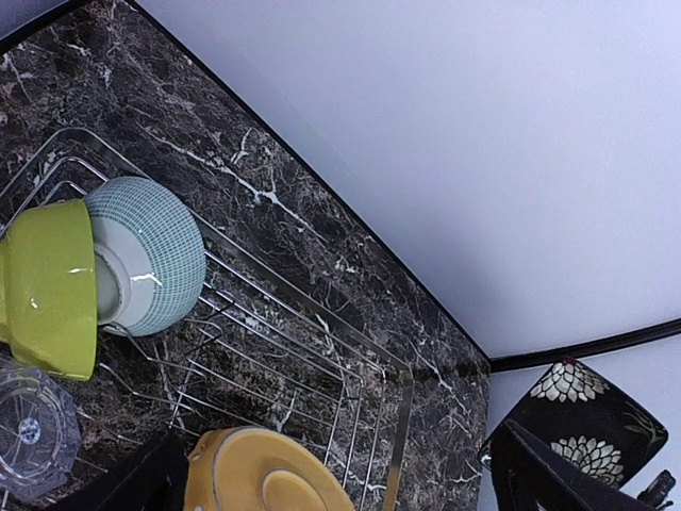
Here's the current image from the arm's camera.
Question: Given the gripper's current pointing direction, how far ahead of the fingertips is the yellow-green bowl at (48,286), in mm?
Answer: ~59 mm

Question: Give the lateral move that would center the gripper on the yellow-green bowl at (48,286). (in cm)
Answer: Left: 14.0 cm

